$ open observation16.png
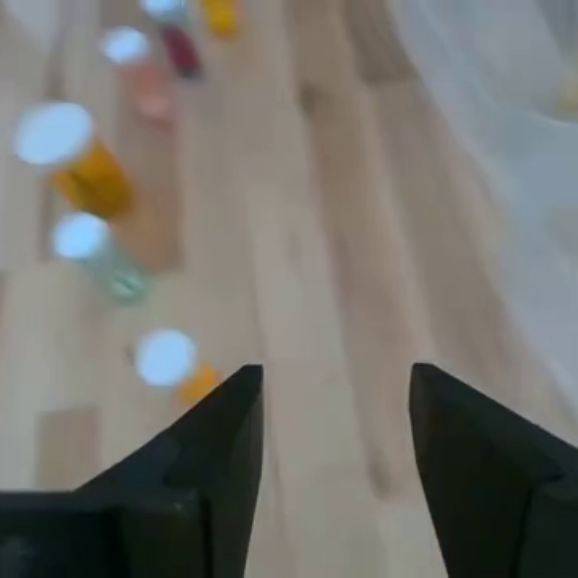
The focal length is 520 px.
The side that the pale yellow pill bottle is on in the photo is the left.
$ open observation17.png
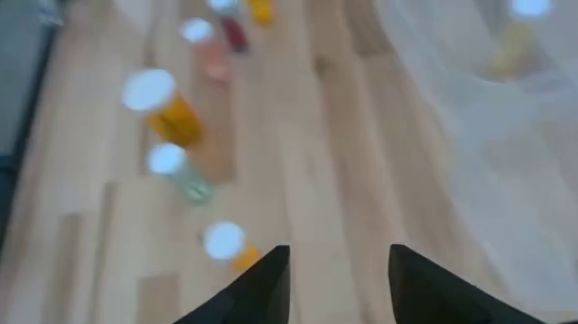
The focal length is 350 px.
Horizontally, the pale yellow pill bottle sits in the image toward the left.
